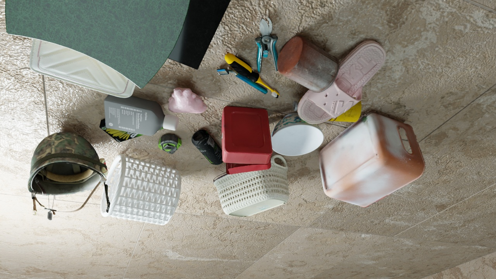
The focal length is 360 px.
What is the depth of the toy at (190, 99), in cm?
87.2
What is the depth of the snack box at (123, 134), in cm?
96.2
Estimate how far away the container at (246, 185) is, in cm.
117.2
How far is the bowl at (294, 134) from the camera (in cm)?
97.8
